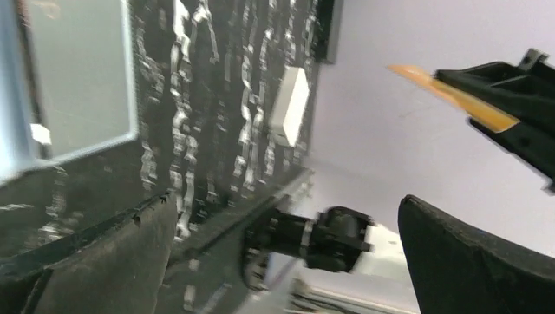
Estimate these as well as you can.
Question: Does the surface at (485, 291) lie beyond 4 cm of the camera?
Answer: Yes.

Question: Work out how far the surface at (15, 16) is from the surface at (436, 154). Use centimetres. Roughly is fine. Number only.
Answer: 75

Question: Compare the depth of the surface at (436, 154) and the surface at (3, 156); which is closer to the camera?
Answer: surface at (3, 156)

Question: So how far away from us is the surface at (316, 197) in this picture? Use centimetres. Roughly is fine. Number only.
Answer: 84

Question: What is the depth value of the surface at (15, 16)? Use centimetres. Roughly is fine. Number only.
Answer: 16

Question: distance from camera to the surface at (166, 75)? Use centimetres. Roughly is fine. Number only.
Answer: 27

